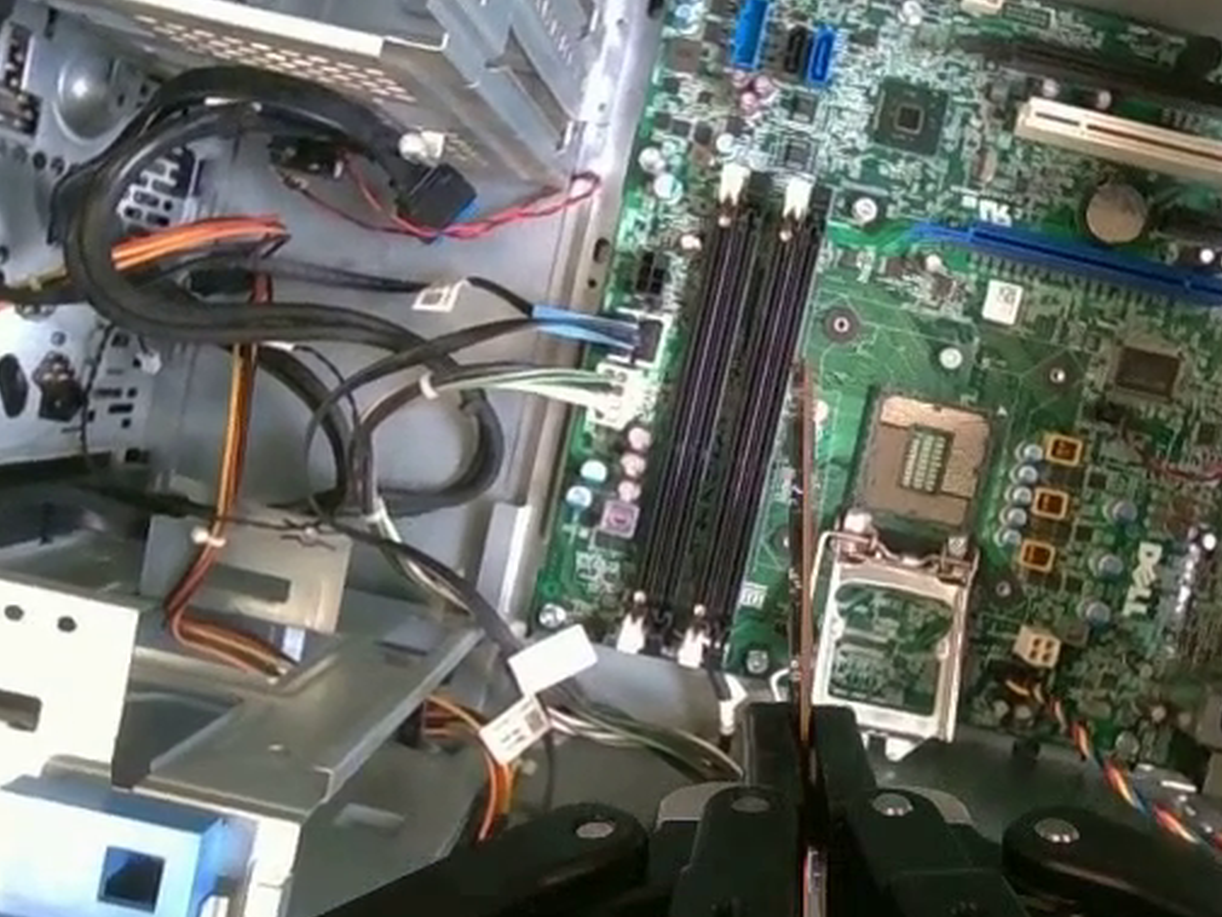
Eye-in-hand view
**Question:** The green board at pixel (1148, 381) is the target. Which way does the square chip socket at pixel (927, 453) have to move in the image to reach it, right or left?
**Answer:** Right

**Question:** Is the square chip socket over 8cm across? Write 1 for yes and 0 for no.
**Answer:** 0

